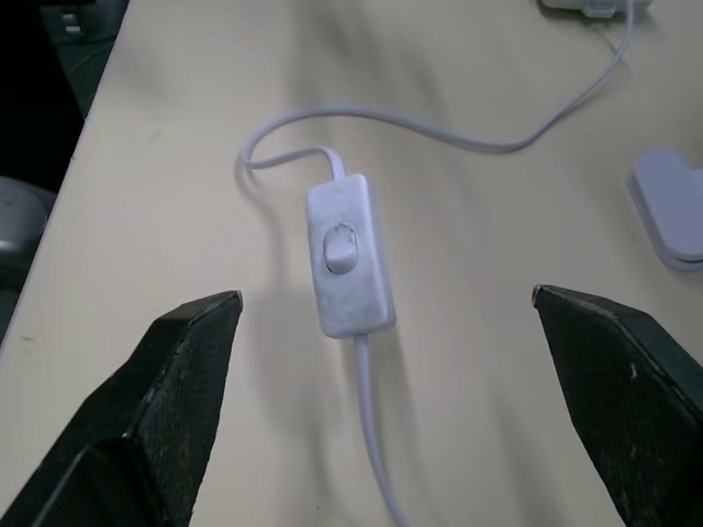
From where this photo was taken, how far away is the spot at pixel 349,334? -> 145 millimetres or so.
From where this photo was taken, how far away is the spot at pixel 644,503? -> 66 millimetres or so.
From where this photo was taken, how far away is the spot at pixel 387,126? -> 271 millimetres or so.
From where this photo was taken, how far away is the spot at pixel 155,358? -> 68 millimetres or so.
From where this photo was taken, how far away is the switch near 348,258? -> 147 millimetres or so.
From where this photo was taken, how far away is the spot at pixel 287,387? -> 190 millimetres or so.
